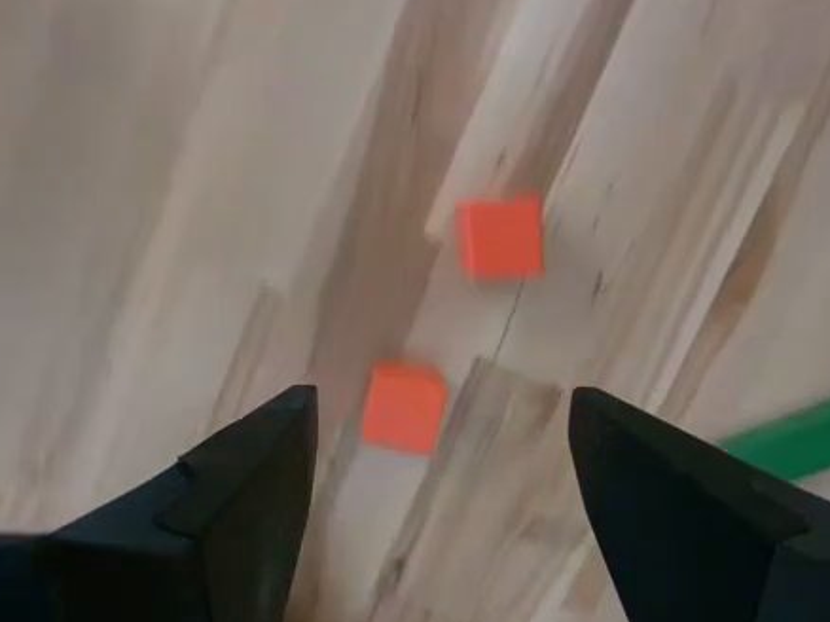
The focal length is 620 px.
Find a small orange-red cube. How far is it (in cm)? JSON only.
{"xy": [404, 406], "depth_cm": 25.0}
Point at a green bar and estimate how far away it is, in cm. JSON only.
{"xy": [802, 437], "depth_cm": 27.3}
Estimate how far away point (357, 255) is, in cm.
26.9
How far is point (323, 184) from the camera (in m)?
0.265
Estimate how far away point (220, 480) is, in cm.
6.9
